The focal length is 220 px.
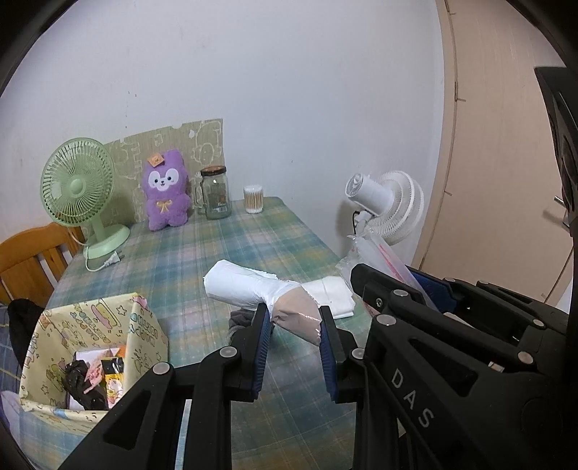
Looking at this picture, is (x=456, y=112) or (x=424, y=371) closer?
(x=424, y=371)

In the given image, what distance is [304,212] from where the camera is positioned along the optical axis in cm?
85.3

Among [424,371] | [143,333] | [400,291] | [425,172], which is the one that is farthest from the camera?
[425,172]

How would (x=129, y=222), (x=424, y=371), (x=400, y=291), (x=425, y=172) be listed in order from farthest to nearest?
(x=425, y=172)
(x=129, y=222)
(x=400, y=291)
(x=424, y=371)

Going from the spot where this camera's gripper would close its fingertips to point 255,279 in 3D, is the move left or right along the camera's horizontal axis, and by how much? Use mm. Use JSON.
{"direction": "left", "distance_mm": 21}

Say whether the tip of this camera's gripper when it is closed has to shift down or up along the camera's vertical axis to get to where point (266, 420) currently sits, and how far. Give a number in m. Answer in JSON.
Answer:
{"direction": "down", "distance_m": 0.149}

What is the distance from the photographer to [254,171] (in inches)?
27.38

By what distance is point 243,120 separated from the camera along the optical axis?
59.0cm

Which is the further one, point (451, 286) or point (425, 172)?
point (425, 172)

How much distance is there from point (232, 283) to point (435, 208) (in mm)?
1261

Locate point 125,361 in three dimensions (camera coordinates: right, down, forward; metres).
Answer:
(-0.149, 0.098, 0.141)

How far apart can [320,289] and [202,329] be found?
0.19 meters

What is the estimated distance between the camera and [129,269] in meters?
0.41

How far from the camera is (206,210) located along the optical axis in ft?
1.92

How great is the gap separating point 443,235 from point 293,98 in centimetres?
102.1

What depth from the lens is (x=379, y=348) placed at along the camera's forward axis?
6.4cm

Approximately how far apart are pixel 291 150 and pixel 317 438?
0.76 meters

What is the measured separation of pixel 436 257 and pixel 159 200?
134.7 cm

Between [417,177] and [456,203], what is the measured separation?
0.25m

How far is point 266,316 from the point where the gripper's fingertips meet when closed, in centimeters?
2.5

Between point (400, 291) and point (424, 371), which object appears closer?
point (424, 371)

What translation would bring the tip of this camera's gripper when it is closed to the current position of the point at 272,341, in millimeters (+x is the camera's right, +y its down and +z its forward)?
(-25, 86, 156)

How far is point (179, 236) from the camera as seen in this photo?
0.52 meters

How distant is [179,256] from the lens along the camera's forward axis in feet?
1.48

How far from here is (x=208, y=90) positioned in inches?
19.51

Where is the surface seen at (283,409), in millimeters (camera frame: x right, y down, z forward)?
(-9, 175, 206)

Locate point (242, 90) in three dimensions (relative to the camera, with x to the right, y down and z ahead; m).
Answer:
(-0.149, -0.494, 0.534)
